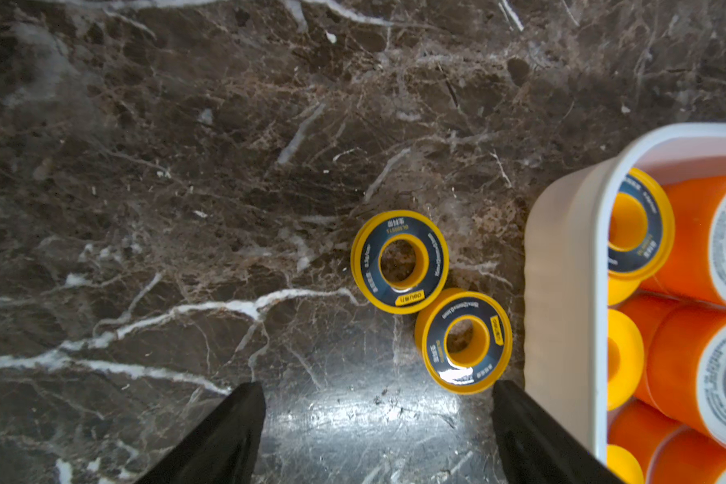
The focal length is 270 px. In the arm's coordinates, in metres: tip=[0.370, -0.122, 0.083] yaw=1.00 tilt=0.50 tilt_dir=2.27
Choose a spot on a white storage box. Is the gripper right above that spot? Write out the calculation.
White storage box: pixel (685, 151)
Where the gripper would land: (356, 327)
Error right in the picture ~ 0.171 m
Error up in the picture ~ 0.093 m
Picture right, in the arm's axes = (cos(yaw), sin(yaw)) = (cos(1.00), sin(1.00)) = (0.540, 0.841)
Picture up, in the arm's axes = (-sin(yaw), cos(yaw)) = (-0.841, 0.540)
Move = error right * picture right + error up * picture up = 0.171 * (0.540, 0.841) + 0.093 * (-0.841, 0.540) = (0.014, 0.194) m
Goal = tip + move = (0.370, -0.122) + (0.014, 0.194) = (0.384, 0.072) m
Distance to move = sqrt(0.014**2 + 0.194**2) = 0.195 m
Lined up (within 0.02 m)? 0.195 >= 0.02, so no
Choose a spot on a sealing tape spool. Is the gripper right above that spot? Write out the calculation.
Sealing tape spool: pixel (467, 370)
Where the gripper would land: (356, 327)
Error right in the picture ~ 0.063 m
Error up in the picture ~ -0.022 m
Picture right, in the arm's axes = (cos(yaw), sin(yaw)) = (cos(1.00), sin(1.00)) = (0.540, 0.841)
Picture up, in the arm's axes = (-sin(yaw), cos(yaw)) = (-0.841, 0.540)
Move = error right * picture right + error up * picture up = 0.063 * (0.540, 0.841) + (-0.022) * (-0.841, 0.540) = (0.053, 0.041) m
Goal = tip + move = (0.370, -0.122) + (0.053, 0.041) = (0.423, -0.081) m
Distance to move = sqrt(0.053**2 + 0.041**2) = 0.067 m
Lined up (within 0.02 m)? 0.067 >= 0.02, so no
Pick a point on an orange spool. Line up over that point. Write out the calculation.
Orange spool: pixel (690, 460)
Where the gripper would land: (356, 327)
Error right in the picture ~ 0.193 m
Error up in the picture ~ -0.072 m
Picture right, in the arm's axes = (cos(yaw), sin(yaw)) = (cos(1.00), sin(1.00)) = (0.540, 0.841)
Picture up, in the arm's axes = (-sin(yaw), cos(yaw)) = (-0.841, 0.540)
Move = error right * picture right + error up * picture up = 0.193 * (0.540, 0.841) + (-0.072) * (-0.841, 0.540) = (0.165, 0.123) m
Goal = tip + move = (0.370, -0.122) + (0.165, 0.123) = (0.535, 0.001) m
Distance to move = sqrt(0.165**2 + 0.123**2) = 0.206 m
Lined up before the move (within 0.02 m)? 0.206 >= 0.02, so no
